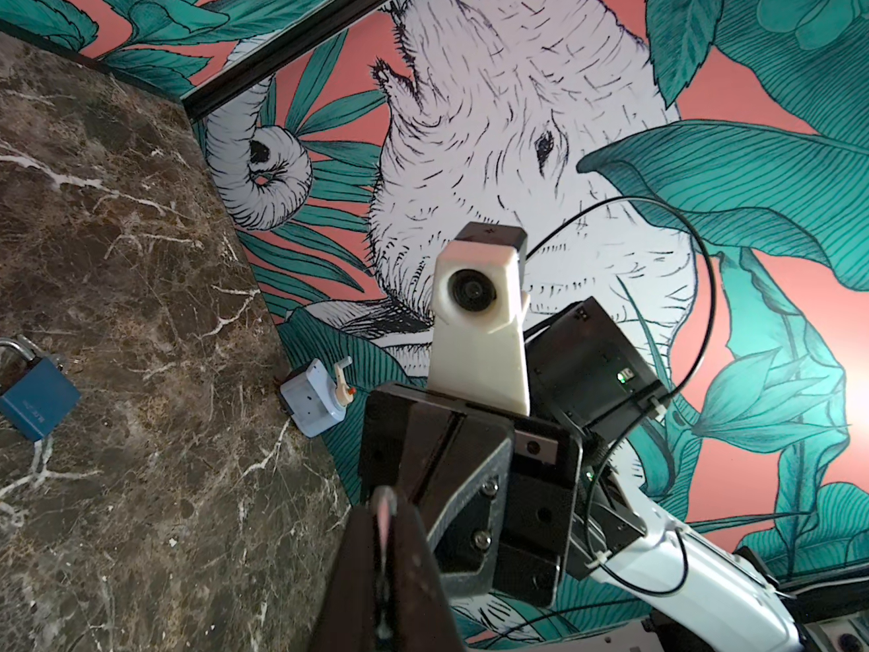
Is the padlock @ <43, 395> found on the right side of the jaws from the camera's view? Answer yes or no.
No
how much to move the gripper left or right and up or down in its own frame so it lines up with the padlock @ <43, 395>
Go 9.4 in to the left and 5.1 in down.
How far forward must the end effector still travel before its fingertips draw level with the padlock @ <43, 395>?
About 7.6 in, forward only.
